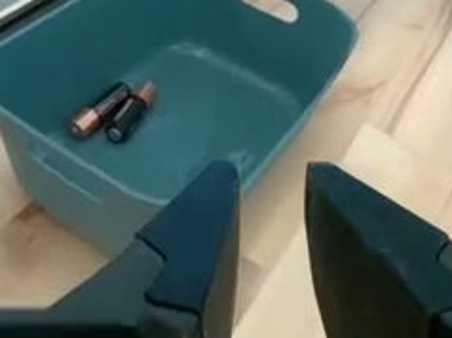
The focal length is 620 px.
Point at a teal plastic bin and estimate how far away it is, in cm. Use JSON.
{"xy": [164, 25], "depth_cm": 44.4}
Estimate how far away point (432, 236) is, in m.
0.07
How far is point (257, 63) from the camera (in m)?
0.45
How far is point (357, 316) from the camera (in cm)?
7.7
